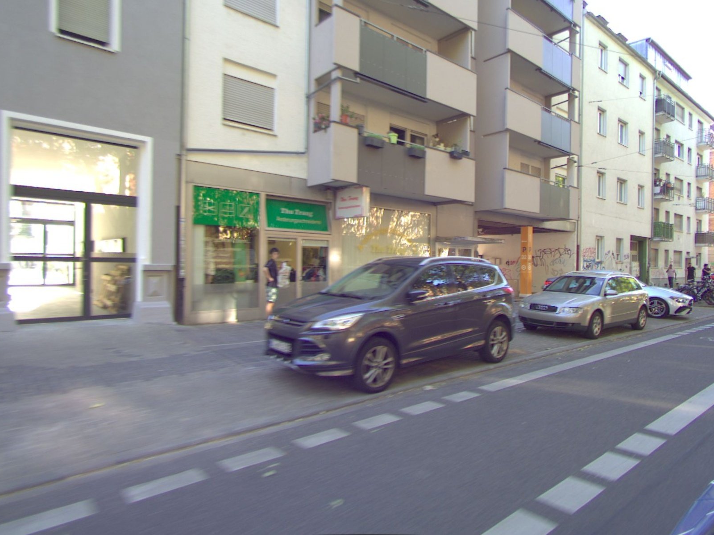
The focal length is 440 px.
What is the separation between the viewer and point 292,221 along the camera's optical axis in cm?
1207

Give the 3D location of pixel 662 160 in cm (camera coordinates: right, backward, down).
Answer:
(2137, -3031, -720)

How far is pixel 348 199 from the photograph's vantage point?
1236 cm

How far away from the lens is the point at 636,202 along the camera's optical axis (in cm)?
2683

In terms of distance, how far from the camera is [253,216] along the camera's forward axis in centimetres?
1128

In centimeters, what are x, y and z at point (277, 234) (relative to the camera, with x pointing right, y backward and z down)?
(-209, -1170, -83)

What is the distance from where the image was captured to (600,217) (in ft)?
77.8

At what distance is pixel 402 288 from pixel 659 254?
31998 mm

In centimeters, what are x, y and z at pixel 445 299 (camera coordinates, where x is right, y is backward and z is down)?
(126, -630, 44)

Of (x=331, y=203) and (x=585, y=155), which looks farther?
(x=585, y=155)

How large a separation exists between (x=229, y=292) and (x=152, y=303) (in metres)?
1.86

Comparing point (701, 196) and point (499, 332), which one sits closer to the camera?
point (499, 332)

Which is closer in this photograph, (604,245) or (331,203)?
(331,203)

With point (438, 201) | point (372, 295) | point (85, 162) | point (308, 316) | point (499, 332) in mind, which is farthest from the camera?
point (438, 201)

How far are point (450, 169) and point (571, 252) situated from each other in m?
12.3

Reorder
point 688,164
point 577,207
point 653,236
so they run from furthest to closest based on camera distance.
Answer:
point 688,164
point 653,236
point 577,207

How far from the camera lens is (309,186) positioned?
1226 centimetres

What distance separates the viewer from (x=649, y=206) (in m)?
28.2

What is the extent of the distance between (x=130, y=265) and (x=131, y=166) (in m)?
2.28

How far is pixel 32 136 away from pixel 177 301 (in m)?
4.71

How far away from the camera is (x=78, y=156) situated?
11.8m

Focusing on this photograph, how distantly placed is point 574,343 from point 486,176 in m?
9.15

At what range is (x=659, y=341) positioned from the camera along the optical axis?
30.2 feet
